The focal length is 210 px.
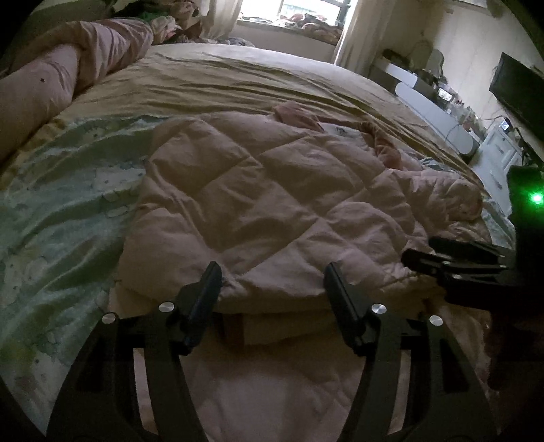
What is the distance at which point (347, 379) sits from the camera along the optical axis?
0.332 feet

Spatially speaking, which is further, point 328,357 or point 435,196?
point 435,196

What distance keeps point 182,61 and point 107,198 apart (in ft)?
2.481

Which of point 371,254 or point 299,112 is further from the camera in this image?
point 299,112

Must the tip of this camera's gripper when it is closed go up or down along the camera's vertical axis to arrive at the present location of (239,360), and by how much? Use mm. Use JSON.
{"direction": "down", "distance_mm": 52}

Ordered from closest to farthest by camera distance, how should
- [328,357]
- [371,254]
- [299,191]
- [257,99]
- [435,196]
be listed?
[328,357] → [371,254] → [299,191] → [435,196] → [257,99]

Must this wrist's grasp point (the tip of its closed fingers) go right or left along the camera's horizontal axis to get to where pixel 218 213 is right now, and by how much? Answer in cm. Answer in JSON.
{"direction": "left", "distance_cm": 3.5}

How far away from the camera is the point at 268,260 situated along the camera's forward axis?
4.74 inches

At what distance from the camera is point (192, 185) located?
14.3 centimetres

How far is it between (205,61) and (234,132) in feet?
2.365

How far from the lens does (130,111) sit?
303 millimetres

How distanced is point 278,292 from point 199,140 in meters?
0.138

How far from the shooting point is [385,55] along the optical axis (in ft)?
5.855

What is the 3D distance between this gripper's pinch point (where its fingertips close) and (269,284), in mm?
22

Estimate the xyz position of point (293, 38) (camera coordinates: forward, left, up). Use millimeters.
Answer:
(1818, -258, 2108)

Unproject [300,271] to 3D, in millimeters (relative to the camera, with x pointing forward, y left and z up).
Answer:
(116, -16, -32)

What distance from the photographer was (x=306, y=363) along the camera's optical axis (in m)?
0.109

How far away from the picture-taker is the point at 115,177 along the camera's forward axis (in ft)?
0.685

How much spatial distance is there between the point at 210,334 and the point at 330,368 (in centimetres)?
8.2

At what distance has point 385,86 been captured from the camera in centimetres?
194.8

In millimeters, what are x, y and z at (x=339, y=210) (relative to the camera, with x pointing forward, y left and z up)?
(153, -51, 4)

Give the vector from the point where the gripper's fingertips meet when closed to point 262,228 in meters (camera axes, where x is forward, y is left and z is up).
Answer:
(0.000, 0.006, 0.027)

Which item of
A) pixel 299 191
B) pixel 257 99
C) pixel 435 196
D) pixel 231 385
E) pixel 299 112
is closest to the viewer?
pixel 231 385

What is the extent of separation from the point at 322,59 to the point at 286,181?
9.032 feet

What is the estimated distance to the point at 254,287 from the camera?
0.353 ft

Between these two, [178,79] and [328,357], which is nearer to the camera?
[328,357]

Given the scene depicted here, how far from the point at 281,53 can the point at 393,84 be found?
1629mm
